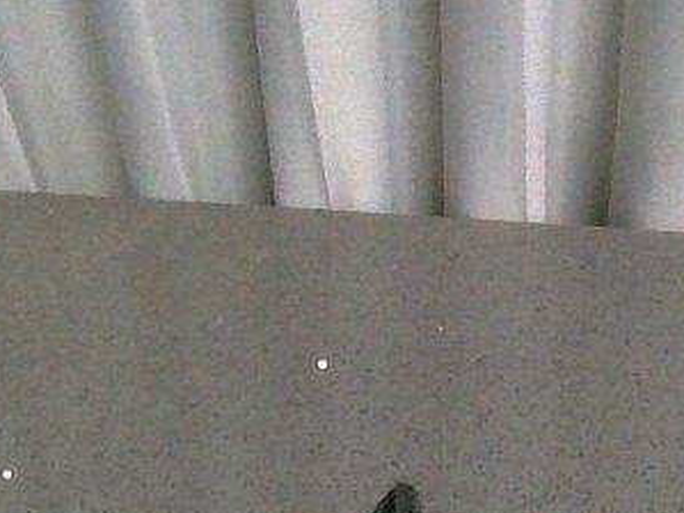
Measured from the camera, the farther of the surface at (605, 138) and the surface at (186, 200) is the surface at (186, 200).
From where the picture was taken, the surface at (675, 83) is about 0.626 m away.
Between the surface at (675, 83) and the surface at (545, 214), the distance is 0.151 m.
The range offset of the surface at (545, 214) beyond the surface at (632, 447) is 0.263 m.
